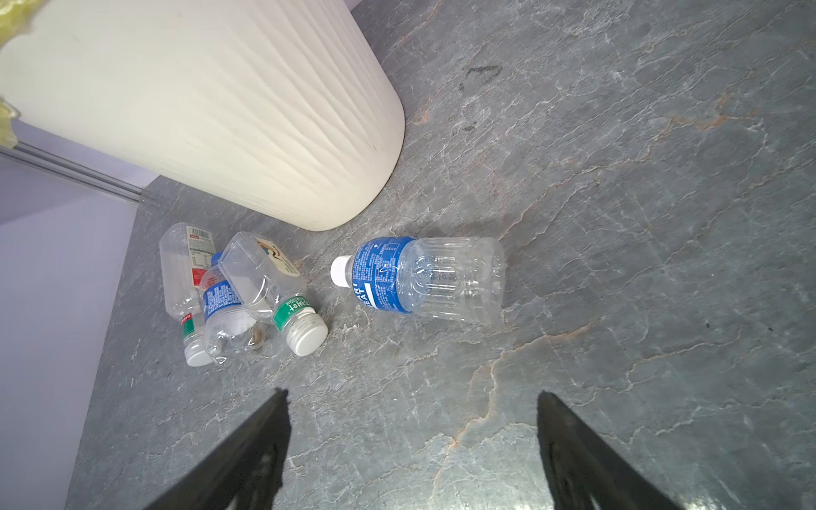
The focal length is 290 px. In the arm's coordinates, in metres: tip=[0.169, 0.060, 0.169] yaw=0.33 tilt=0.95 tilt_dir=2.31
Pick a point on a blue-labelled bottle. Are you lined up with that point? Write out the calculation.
Blue-labelled bottle: at (420, 279)
Spot straight below the gripper: (508, 382)
Error right in the picture ≈ -0.045 m
Error up in the picture ≈ 0.070 m
Picture right, in the arm's axes = (cos(yaw), sin(yaw)) = (cos(0.33), sin(0.33)) = (0.946, 0.324)
Picture up, in the arm's axes = (-sin(yaw), cos(yaw)) = (-0.324, 0.946)
Move = error right * picture right + error up * picture up = -0.045 * (0.946, 0.324) + 0.070 * (-0.324, 0.946) = (-0.065, 0.052) m
Goal = tip + move = (0.169, 0.060) + (-0.065, 0.052) = (0.104, 0.112) m
Length of the move = sqrt((-0.065)^2 + 0.052^2) = 0.083 m
Lined up (within 0.02 m)? 0.083 >= 0.02, so no
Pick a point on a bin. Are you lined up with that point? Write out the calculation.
Bin: at (221, 111)
Spot straight below the gripper: (508, 382)
Error right in the picture ≈ -0.138 m
Error up in the picture ≈ 0.169 m
Picture right, in the arm's axes = (cos(yaw), sin(yaw)) = (cos(0.33), sin(0.33)) = (0.946, 0.324)
Picture up, in the arm's axes = (-sin(yaw), cos(yaw)) = (-0.324, 0.946)
Move = error right * picture right + error up * picture up = -0.138 * (0.946, 0.324) + 0.169 * (-0.324, 0.946) = (-0.185, 0.115) m
Goal = tip + move = (0.169, 0.060) + (-0.185, 0.115) = (-0.016, 0.175) m
Length of the move = sqrt((-0.185)^2 + 0.115^2) = 0.218 m
Lined up (within 0.02 m)? 0.218 >= 0.02, so no
